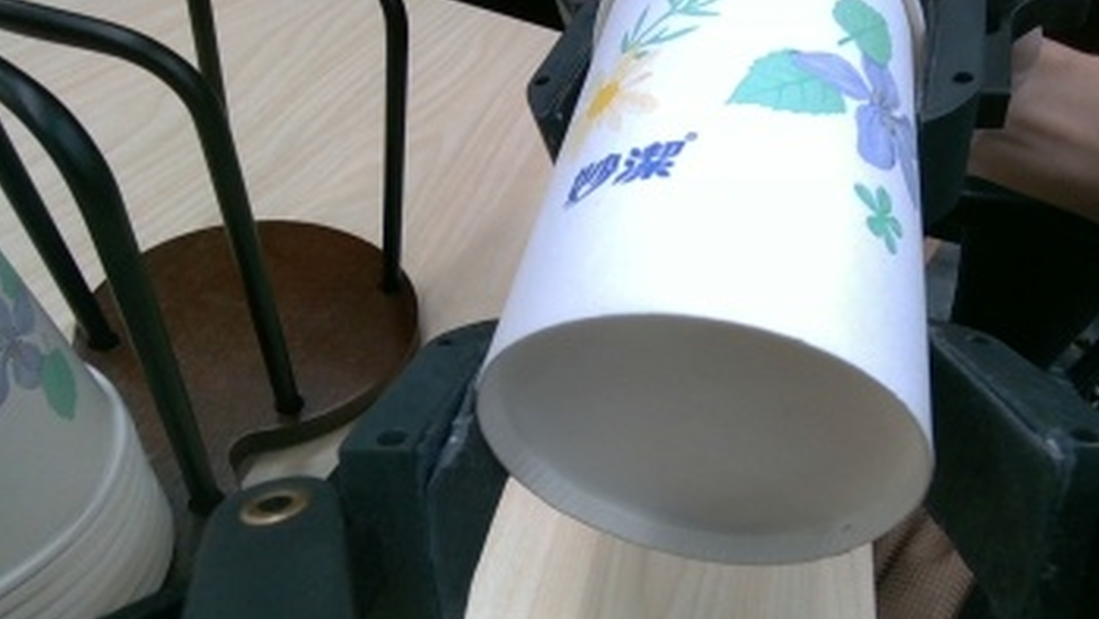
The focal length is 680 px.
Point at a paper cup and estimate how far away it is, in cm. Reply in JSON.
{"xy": [701, 378], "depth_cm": 7.4}
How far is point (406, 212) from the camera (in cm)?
31.9
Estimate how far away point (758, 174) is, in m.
0.08
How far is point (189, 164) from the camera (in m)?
0.31
